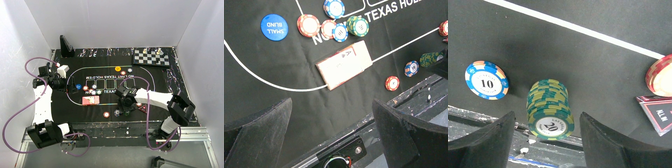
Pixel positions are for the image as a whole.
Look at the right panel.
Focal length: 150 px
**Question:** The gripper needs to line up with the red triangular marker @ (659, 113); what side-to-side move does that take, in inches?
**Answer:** My estimate is 4.7 in to the right.

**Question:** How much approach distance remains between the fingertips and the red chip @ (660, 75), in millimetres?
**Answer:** 13 mm along the approach axis.

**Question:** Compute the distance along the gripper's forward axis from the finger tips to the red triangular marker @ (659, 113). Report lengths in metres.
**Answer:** 0.009 m or so.

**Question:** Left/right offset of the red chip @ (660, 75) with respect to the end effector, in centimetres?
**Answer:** Maybe 9.5 cm to the right.

